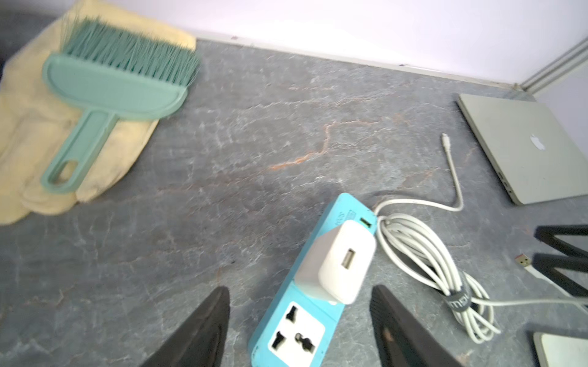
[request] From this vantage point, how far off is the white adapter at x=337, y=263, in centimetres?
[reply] 12.7cm
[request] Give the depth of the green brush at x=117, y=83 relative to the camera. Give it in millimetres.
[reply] 211mm
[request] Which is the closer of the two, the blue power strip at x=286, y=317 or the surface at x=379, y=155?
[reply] the blue power strip at x=286, y=317
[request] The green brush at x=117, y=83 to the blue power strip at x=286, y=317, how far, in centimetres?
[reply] 26.7cm
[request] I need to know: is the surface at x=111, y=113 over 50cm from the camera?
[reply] no
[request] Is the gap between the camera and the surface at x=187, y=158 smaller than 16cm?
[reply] no
